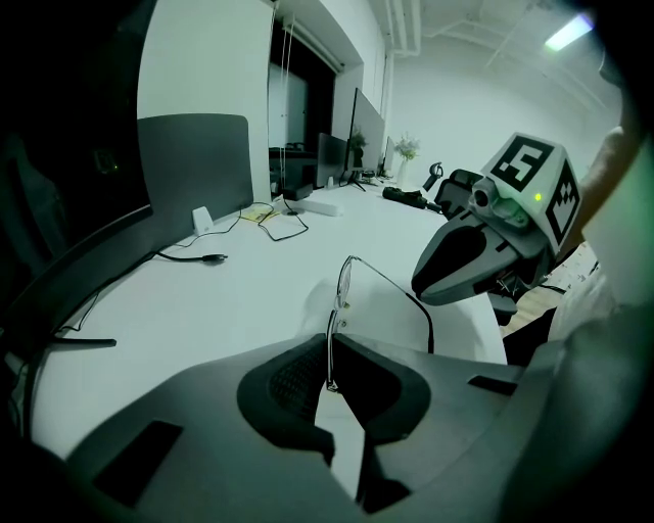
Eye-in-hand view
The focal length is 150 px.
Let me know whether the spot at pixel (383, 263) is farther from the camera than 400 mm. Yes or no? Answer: no
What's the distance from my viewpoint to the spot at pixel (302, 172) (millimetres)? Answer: The spot at pixel (302, 172) sits about 1157 mm away.
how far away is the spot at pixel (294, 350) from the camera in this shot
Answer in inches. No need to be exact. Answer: It's about 3 in away.
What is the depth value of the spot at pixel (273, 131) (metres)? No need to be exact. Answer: It's roughly 1.40 m from the lens.
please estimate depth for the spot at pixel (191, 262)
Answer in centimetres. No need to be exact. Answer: Depth: 23 cm.
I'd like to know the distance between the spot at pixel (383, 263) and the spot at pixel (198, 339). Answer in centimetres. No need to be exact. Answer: 30 cm
